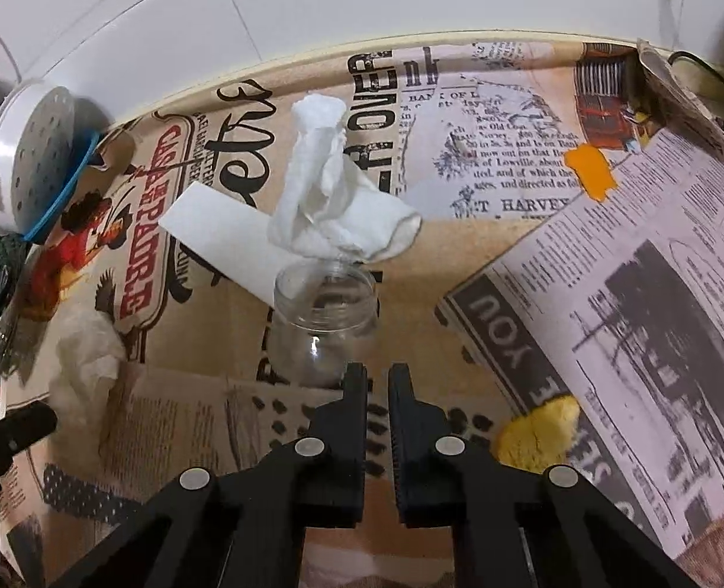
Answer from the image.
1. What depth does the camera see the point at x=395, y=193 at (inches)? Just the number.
9.2
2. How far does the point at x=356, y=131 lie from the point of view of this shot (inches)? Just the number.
10.7
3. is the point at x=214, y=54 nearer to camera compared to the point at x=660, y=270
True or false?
false
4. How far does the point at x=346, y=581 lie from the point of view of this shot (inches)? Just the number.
5.4
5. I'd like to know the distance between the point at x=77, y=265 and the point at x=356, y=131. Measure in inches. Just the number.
12.3
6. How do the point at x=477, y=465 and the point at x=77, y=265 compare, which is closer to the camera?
point at x=477, y=465
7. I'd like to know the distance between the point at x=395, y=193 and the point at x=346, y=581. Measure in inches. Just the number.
9.1
